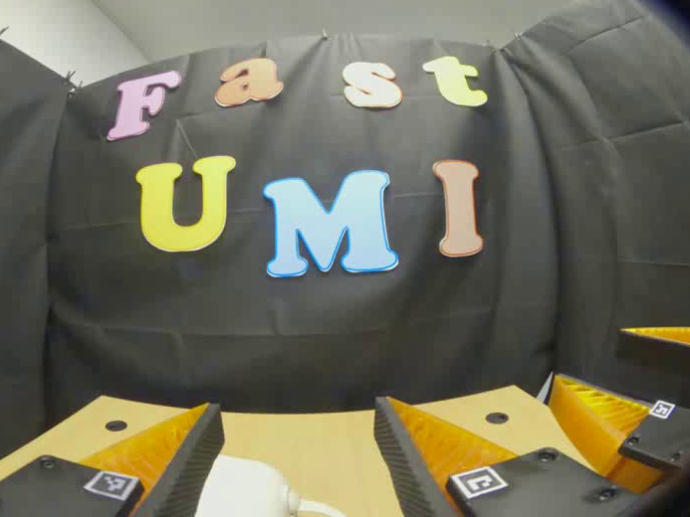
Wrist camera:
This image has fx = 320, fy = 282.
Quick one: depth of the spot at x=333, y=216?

~105.2 cm

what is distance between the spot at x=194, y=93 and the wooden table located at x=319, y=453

~143.6 cm

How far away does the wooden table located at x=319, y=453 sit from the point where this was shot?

~57.7 cm

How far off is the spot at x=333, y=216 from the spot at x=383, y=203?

~18.7 cm

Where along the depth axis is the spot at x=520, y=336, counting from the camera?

~106.4 cm

